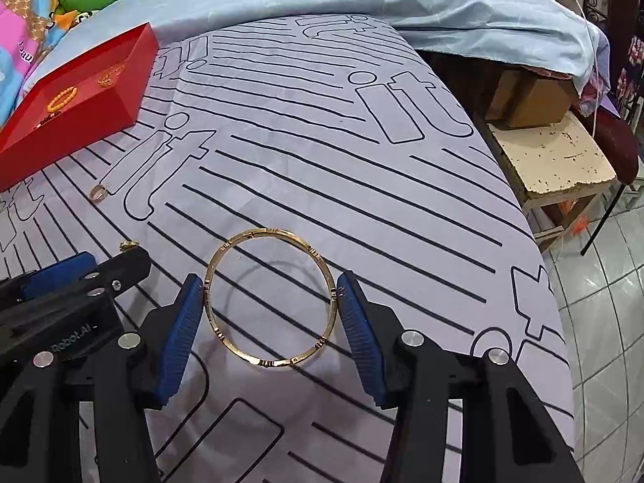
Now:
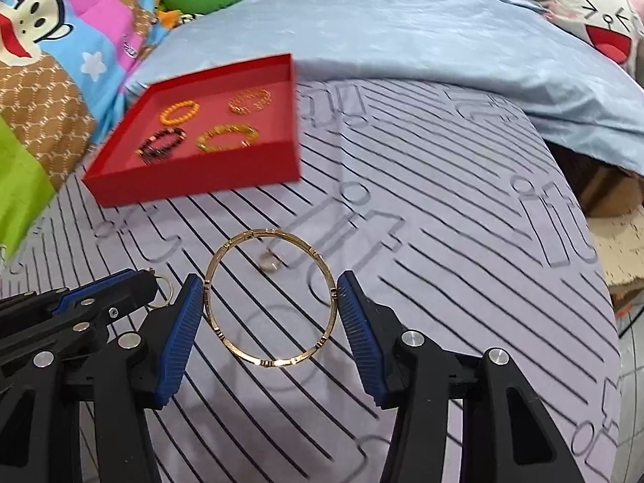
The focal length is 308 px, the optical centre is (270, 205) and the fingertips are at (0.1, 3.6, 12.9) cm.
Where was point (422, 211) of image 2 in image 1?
[236, 120]
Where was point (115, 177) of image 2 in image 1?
[0, 161]
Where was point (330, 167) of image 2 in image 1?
[162, 106]
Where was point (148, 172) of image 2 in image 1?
[19, 148]
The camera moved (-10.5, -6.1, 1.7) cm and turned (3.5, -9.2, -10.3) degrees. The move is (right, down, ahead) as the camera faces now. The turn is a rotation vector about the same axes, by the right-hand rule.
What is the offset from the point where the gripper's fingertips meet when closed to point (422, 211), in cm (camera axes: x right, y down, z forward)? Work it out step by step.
Match in image 1: (236, 120)
Lens distortion: too large to triangulate
Estimated depth ≈ 23.7 cm
Right of the camera ≈ 12.9 cm
Down from the camera ≈ 0.5 cm
Offset = (right, down, depth) − fingertips = (12.9, 0.5, 23.7) − (0.1, 3.6, 12.9) = (12.8, -3.1, 10.8) cm
Between the fingers? no
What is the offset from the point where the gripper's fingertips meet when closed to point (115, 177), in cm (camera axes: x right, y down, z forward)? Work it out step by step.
Match in image 1: (0, 161)
Lens distortion: too large to triangulate
Estimated depth ≈ 29.5 cm
Right of the camera ≈ -16.4 cm
Down from the camera ≈ -2.9 cm
Offset = (right, down, depth) − fingertips = (-16.4, -2.9, 29.5) − (0.1, 3.6, 12.9) = (-16.5, -6.5, 16.6) cm
Between the fingers? no
